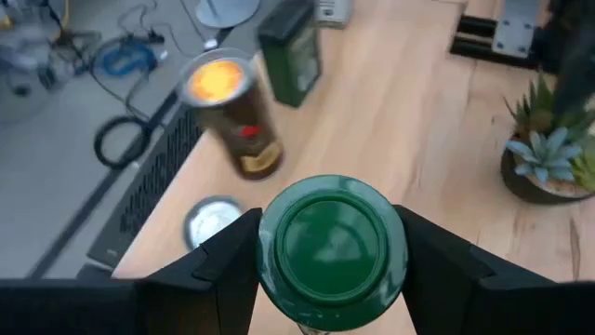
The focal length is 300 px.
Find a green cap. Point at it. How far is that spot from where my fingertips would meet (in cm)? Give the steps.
Where the fingertips would meet: pixel (327, 223), depth: about 11.0 cm
Green cap: pixel (332, 250), depth: about 8.4 cm
Forward = object depth - fingertip depth = 8.4 - 11.0 = -2.6 cm
Right of the fingertips: about -0.1 cm
Down from the fingertips: about 0.3 cm
Straight-line distance = sqrt(forward^2 + right^2 + down^2) = sqrt((-2.6)^2 + (-0.1)^2 + 0.3^2) = 2.6 cm
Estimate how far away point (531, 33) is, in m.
0.47
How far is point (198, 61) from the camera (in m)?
0.19
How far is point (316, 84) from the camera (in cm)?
30.8
